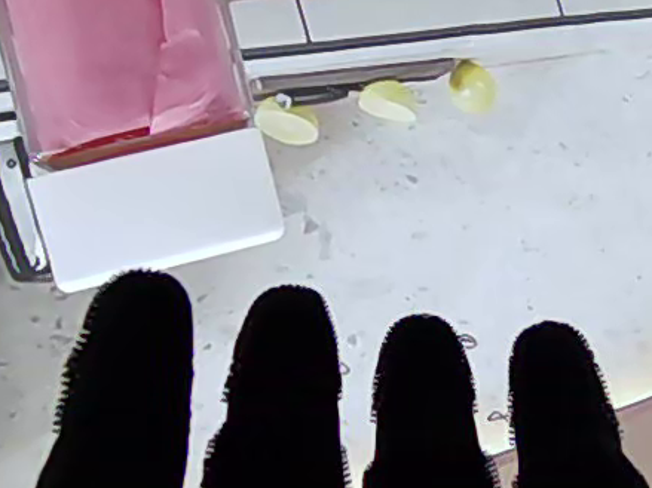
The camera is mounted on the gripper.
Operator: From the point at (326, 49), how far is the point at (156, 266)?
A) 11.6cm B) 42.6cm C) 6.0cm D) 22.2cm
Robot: B
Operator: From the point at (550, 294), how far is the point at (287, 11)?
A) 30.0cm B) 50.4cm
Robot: A
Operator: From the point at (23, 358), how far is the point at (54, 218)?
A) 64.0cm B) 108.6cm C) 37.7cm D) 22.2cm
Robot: C
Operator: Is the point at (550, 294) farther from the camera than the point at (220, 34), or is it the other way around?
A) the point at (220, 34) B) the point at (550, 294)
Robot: B
